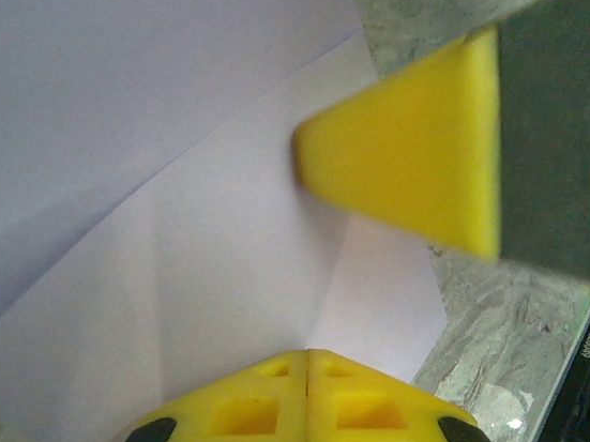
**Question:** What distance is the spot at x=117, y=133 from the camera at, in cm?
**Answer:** 6.5 cm or so.

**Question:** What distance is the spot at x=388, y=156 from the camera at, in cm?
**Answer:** About 7.1 cm.

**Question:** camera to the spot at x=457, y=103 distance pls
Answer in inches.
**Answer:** It's about 2.4 in away.

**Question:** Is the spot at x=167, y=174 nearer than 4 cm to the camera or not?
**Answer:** Nope

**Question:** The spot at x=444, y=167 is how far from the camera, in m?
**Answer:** The camera is 0.065 m from the spot at x=444, y=167.

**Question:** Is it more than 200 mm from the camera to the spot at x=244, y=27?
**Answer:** Nope

